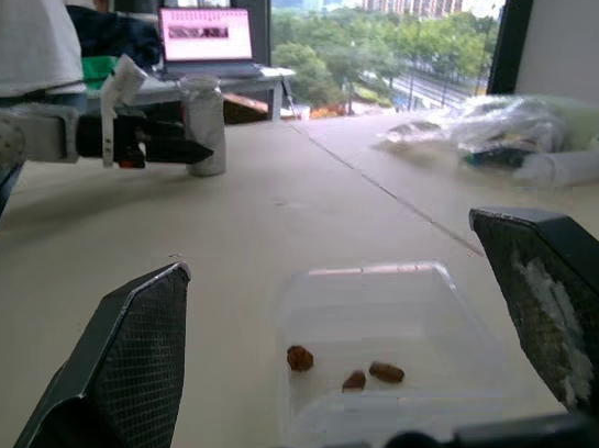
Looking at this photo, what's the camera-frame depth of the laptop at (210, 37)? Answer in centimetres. approximately 147.7 centimetres
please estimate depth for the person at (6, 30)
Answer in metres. approximately 0.905 metres
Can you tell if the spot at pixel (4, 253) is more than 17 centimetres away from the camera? yes
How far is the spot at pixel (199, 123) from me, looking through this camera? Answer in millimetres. approximately 500 millimetres
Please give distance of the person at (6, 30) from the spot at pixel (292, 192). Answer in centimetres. approximately 82.7 centimetres
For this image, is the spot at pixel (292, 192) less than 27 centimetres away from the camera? no
